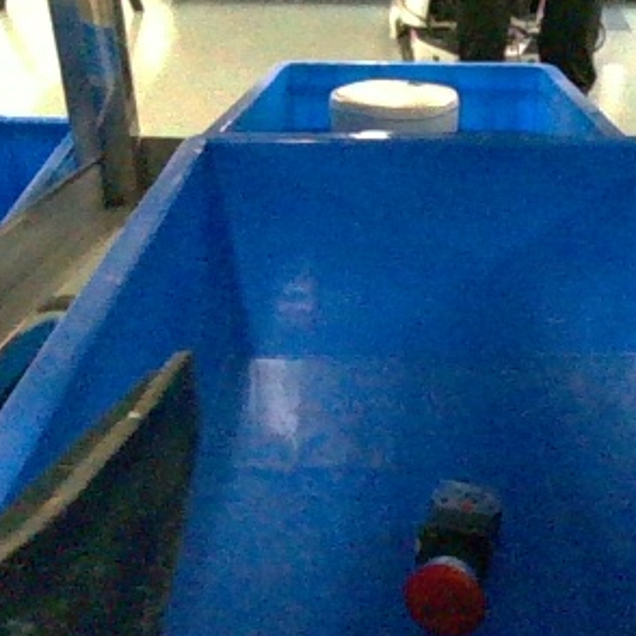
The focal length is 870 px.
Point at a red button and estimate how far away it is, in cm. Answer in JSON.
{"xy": [444, 595], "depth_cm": 40.6}
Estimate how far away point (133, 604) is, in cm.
8.2
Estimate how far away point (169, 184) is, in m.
0.511
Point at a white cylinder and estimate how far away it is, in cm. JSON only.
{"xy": [381, 104], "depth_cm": 92.3}
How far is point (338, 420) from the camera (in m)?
0.582
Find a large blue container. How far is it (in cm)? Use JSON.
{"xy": [507, 98], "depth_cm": 105.8}
